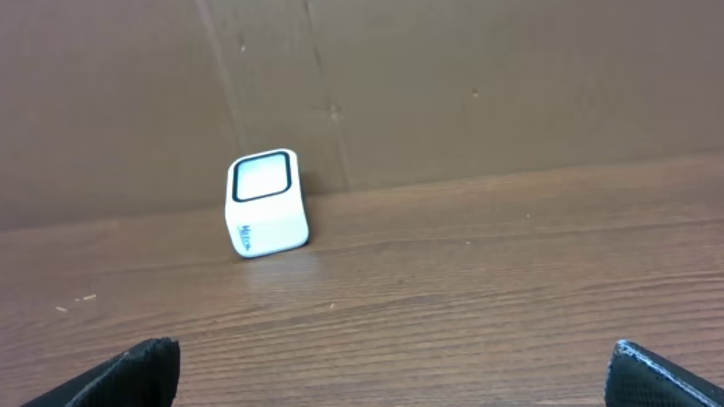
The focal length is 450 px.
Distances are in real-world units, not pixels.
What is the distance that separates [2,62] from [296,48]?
45.4 centimetres

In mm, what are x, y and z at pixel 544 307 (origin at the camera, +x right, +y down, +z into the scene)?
(153, 86, 362)

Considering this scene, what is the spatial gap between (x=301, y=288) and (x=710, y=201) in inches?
17.44

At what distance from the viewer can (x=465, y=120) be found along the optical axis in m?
0.60

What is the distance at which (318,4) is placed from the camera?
56.9cm

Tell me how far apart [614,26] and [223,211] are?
0.59 metres

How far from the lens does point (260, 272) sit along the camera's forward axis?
508 millimetres

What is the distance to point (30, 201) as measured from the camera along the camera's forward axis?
2.603 ft

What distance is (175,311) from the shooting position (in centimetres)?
47.2

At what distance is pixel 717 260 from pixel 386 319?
293 millimetres

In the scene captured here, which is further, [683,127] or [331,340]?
[683,127]

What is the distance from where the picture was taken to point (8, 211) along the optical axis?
0.81 meters

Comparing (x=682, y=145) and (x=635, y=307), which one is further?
(x=682, y=145)

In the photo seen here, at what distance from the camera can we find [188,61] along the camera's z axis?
633mm

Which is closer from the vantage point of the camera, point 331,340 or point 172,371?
point 172,371

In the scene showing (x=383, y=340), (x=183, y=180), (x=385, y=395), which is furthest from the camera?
(x=183, y=180)

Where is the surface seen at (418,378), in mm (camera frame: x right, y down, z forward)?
(42, 128, 325)

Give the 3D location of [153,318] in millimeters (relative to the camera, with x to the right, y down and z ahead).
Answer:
(-214, 118, 470)

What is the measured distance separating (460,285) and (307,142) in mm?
340

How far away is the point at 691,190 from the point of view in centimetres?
47.6

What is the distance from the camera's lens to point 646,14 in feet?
1.65

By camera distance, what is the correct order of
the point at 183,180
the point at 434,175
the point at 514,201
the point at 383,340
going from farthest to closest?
the point at 183,180
the point at 434,175
the point at 514,201
the point at 383,340

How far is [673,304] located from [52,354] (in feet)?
1.84
